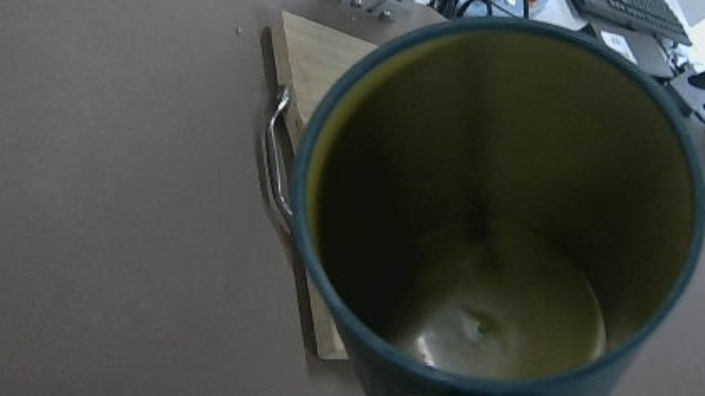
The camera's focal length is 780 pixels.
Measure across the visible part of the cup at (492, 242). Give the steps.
True size ≈ 7.0 cm
Opposite edges: (313, 119), (640, 345)
Size in the image = √((640 − 313)² + (345 − 119)²) = 397 px
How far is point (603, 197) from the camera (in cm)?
17.9
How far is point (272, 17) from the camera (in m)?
0.57
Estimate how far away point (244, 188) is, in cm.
46.9
